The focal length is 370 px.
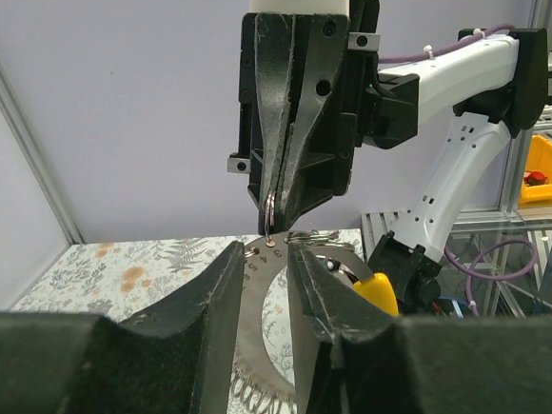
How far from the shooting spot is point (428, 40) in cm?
65.8

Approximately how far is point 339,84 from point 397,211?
68.8 cm

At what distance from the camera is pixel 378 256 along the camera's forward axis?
50.1 centimetres

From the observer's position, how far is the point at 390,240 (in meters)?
0.499

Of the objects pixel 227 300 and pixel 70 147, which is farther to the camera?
pixel 70 147

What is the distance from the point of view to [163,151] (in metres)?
0.817

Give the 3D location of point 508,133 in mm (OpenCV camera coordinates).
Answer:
(294, -93, 465)

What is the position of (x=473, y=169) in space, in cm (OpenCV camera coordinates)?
(24.9, -4.7, 46.6)

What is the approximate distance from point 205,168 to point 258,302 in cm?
69.6

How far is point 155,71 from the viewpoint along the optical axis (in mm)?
730

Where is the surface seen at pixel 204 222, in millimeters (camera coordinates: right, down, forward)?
(-174, 37, 898)

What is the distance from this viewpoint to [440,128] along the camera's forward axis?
73.6cm

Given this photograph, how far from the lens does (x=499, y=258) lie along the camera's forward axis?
2.219 feet

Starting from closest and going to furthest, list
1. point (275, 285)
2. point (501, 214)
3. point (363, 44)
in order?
point (363, 44)
point (275, 285)
point (501, 214)

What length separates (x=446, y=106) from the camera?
384 millimetres

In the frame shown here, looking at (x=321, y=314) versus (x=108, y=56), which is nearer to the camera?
(x=321, y=314)

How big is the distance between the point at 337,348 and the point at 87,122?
887 mm

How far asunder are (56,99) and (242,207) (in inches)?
18.28

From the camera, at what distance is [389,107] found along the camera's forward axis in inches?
12.20

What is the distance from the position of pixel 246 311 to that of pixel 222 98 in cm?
64.9

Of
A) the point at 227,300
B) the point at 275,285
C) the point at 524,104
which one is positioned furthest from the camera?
the point at 275,285

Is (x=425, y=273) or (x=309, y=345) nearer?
(x=309, y=345)

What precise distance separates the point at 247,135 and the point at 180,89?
57.0cm
